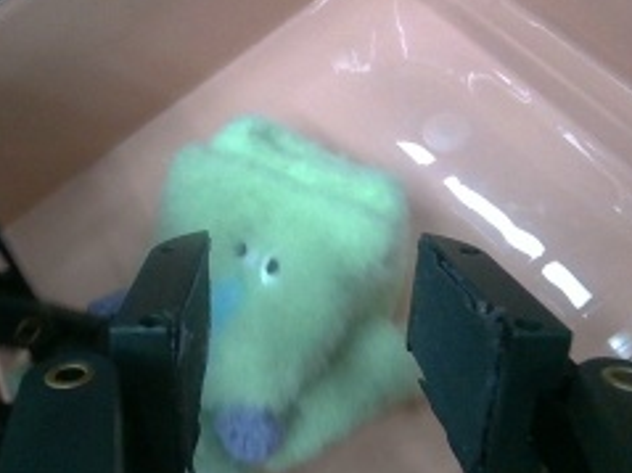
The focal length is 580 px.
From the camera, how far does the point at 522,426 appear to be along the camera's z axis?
7.7 centimetres

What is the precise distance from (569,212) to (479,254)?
101 mm

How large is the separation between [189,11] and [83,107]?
0.05 metres

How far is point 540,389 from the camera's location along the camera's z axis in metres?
0.08

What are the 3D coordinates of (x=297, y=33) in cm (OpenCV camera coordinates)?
(-0.8, -8.1, 23.1)

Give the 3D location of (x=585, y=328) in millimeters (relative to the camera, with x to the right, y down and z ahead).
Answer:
(76, 26, 170)

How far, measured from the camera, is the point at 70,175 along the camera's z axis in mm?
223

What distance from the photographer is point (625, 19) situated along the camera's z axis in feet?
0.59

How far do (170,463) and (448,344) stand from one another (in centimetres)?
4.5

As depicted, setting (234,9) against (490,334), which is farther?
(234,9)

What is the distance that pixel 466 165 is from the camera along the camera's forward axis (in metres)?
0.20

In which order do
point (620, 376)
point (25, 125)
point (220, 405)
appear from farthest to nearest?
point (25, 125) → point (220, 405) → point (620, 376)

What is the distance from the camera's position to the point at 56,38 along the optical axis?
180 mm

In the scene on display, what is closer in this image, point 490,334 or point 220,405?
point 490,334

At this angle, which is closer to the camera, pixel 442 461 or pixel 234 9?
pixel 442 461

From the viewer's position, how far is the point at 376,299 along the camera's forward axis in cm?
14.7

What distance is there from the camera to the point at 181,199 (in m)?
0.16

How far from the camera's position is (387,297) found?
0.15 m

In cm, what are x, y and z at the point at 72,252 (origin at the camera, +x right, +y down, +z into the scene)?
(-9.4, 0.6, 21.4)

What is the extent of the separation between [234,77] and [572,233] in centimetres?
13.5

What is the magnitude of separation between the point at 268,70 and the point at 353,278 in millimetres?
116

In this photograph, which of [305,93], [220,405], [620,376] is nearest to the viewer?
[620,376]

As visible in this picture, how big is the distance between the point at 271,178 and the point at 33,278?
117mm
